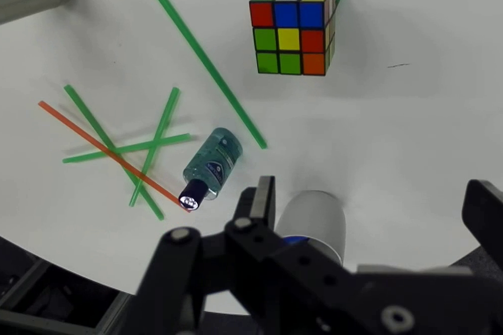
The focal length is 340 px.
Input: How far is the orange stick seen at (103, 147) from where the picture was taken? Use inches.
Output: about 19.3 inches
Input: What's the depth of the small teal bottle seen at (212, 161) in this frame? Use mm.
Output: about 403 millimeters
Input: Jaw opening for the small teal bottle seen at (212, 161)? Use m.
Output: about 0.048 meters
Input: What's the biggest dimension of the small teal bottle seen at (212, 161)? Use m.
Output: about 0.115 meters
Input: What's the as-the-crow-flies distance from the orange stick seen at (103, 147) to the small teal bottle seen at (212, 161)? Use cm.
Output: about 19.9 centimeters
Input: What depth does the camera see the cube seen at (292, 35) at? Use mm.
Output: about 245 millimeters
